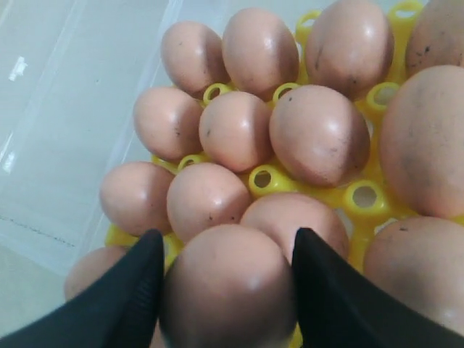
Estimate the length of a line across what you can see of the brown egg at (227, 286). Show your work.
Real size ≈ 3.6 cm
Endpoints: (164, 286), (292, 286)
Size in pixels = 292 − 164 = 128 px
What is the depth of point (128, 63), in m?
0.354
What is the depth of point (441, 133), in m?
0.122
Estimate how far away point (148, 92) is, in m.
0.215
